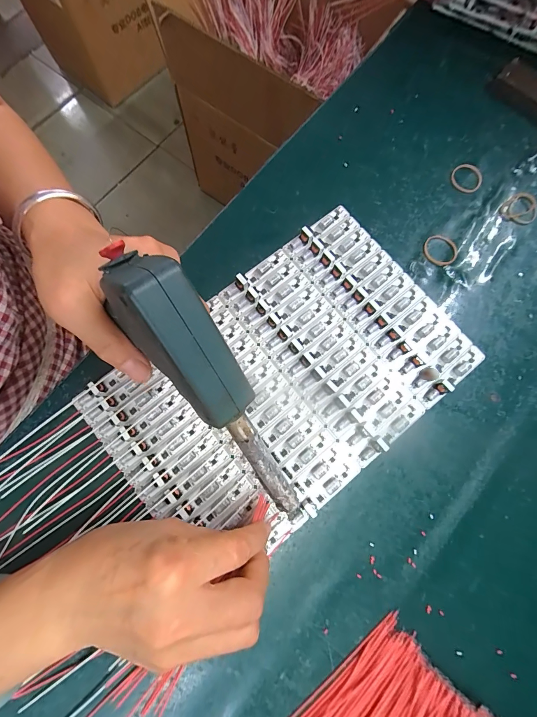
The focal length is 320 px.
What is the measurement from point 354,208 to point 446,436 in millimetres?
226

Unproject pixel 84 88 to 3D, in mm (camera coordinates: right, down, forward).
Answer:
(-708, -1036, 1212)

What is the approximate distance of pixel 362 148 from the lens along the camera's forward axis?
319 millimetres

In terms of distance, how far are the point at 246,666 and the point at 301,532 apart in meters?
0.10

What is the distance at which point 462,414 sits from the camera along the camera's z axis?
26.9cm

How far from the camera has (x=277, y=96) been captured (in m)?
0.62

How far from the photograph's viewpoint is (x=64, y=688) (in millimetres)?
221

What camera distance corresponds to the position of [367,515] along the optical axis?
0.25 metres

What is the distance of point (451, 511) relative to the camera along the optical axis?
0.25 m

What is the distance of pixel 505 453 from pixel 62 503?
0.36m

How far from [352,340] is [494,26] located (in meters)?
0.40

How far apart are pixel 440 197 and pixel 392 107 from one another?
0.361 feet

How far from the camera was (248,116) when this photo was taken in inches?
28.06

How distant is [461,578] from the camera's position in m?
0.24

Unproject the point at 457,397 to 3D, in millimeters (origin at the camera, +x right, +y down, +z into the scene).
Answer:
(163, 33, 271)

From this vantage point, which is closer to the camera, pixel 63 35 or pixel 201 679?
pixel 201 679

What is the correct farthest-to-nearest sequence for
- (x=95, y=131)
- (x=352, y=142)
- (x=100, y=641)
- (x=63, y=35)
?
(x=95, y=131)
(x=63, y=35)
(x=352, y=142)
(x=100, y=641)

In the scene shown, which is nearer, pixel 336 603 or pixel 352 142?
pixel 336 603

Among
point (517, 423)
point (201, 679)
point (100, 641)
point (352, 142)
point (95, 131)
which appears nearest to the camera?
point (100, 641)

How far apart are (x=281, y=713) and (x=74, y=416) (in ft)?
0.88

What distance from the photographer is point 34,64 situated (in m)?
1.27

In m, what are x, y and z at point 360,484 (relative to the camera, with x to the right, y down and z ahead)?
(0.074, 0.102, 0.254)
